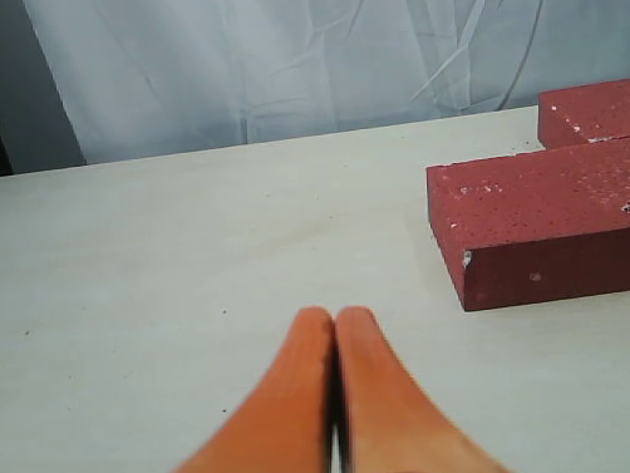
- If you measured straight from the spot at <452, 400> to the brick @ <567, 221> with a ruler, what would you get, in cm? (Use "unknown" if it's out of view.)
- 14.0 centimetres
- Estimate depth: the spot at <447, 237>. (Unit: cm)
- 43.4 centimetres
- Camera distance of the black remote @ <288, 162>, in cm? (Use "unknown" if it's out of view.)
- unknown
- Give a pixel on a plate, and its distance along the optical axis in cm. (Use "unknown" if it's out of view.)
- unknown
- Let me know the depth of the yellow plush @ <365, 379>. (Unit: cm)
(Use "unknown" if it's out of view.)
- unknown
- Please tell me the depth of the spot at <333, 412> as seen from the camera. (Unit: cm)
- 10.1 centimetres
